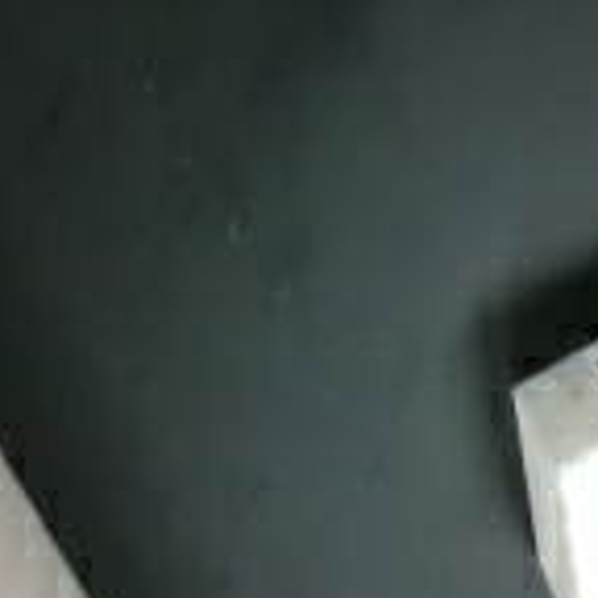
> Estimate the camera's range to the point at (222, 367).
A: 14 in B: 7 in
B
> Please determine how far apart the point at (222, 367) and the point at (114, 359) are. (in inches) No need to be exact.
1 in.
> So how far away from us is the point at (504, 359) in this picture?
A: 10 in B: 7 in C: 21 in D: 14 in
B
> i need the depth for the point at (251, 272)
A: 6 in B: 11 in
A
